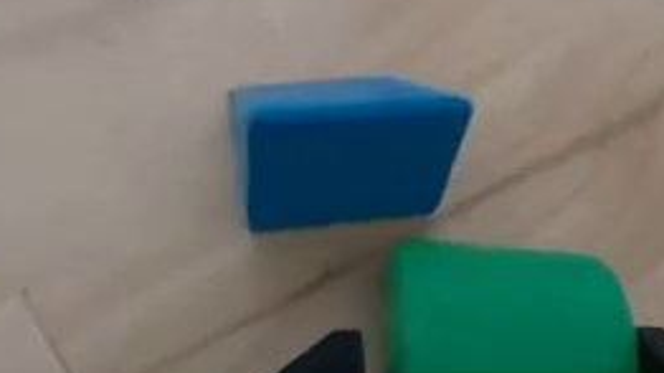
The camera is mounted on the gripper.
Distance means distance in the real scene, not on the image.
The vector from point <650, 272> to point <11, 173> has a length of 102 millimetres.
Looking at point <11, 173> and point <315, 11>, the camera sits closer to point <11, 173>.
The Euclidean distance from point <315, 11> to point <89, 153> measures 49 millimetres.
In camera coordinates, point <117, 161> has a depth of 133 millimetres.
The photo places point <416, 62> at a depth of 150 millimetres.
